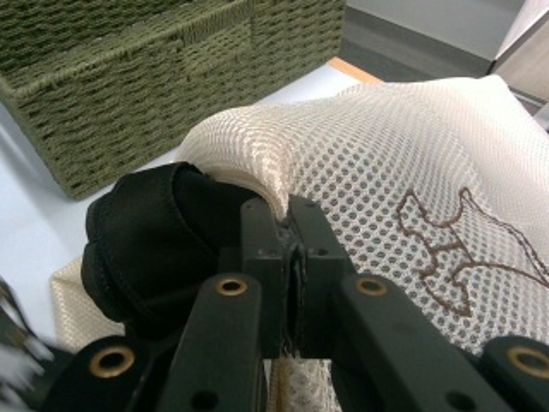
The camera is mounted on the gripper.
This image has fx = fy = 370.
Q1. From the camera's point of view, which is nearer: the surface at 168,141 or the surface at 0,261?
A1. The surface at 0,261.

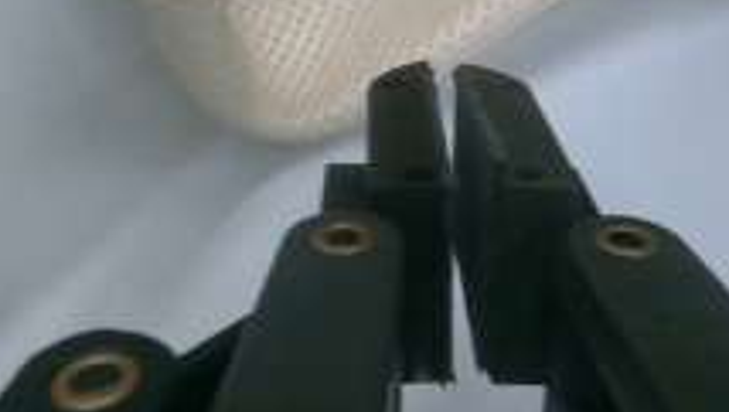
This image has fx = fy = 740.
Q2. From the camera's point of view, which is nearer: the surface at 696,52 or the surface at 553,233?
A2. The surface at 553,233.

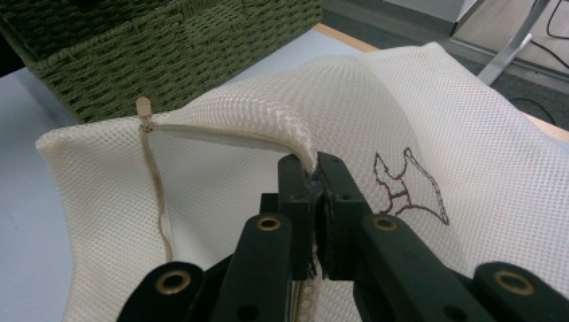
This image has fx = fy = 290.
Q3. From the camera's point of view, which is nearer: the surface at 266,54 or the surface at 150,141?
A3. The surface at 150,141.

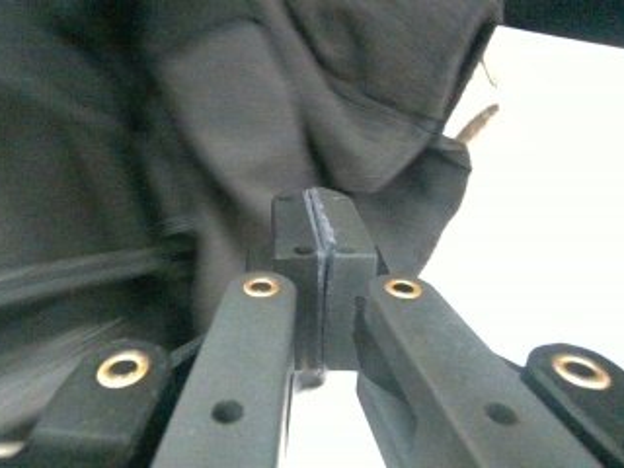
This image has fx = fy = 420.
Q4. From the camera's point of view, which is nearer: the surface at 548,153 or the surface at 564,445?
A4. The surface at 564,445.

